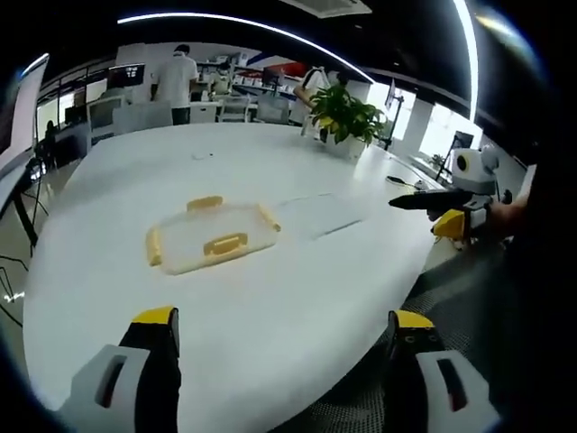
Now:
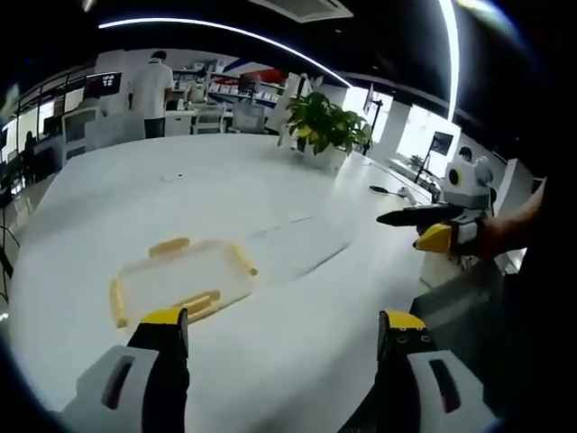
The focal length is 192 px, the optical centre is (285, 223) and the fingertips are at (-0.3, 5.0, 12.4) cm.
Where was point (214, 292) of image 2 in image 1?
[243, 235]
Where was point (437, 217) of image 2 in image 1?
[448, 202]
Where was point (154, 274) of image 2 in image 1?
[189, 224]
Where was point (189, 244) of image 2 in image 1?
[222, 202]
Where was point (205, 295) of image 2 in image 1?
[234, 236]
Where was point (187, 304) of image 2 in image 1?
[217, 243]
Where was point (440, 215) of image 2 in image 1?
[450, 199]
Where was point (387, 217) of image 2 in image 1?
[399, 201]
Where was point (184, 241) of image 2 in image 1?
[218, 199]
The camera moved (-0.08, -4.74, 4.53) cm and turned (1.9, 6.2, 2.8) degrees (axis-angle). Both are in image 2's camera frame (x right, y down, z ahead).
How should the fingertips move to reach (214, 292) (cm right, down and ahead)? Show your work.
In image 1: (243, 235)
Lens distortion: too large to triangulate
Estimated depth ~ 18.3 cm
Right of the camera ~ -7.6 cm
Down from the camera ~ 7.3 cm
Offset = (right, down, depth) - fingertips = (-7.6, 7.3, 18.3) - (-0.3, 5.0, 12.4) = (-7.3, 2.3, 5.9) cm
Would closing now pinch that exact spot? no
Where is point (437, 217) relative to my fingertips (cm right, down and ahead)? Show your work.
In image 1: (448, 202)
Lens distortion: too large to triangulate
Estimated depth ~ 22.6 cm
Right of the camera ~ 23.4 cm
Down from the camera ~ -0.9 cm
Offset = (right, down, depth) - fingertips = (23.4, -0.9, 22.6) - (-0.3, 5.0, 12.4) = (23.7, -5.9, 10.2) cm
Would closing now pinch that exact spot? no
